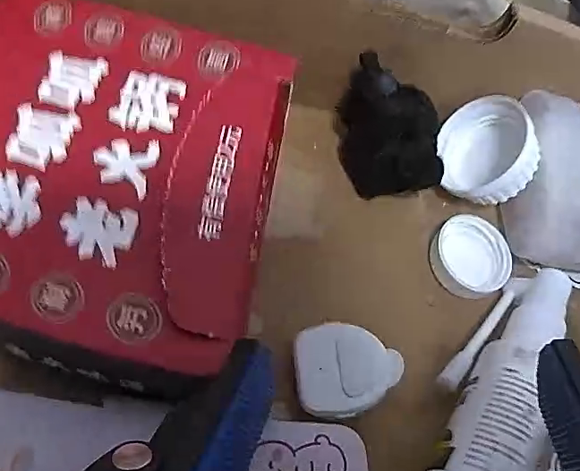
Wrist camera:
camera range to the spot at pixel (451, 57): 17.9cm
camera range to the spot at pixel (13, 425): 11.2cm
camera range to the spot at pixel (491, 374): 14.4cm
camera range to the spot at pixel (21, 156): 12.8cm
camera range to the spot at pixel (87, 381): 12.7cm
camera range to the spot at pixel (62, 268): 11.9cm
